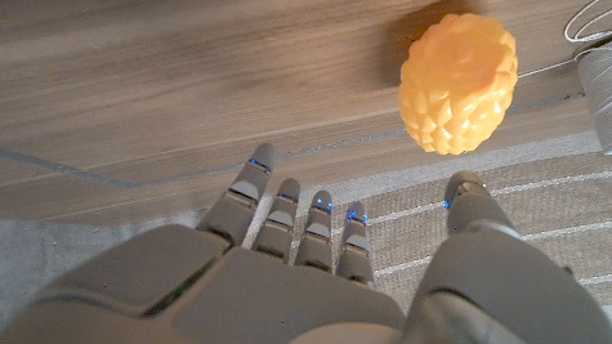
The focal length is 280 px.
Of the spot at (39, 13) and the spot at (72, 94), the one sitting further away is the spot at (72, 94).
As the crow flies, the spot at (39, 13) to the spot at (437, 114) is 22 centimetres.
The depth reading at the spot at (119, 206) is 53 centimetres.
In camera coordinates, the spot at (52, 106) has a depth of 24 centimetres.
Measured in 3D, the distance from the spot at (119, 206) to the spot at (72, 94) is 36 centimetres.
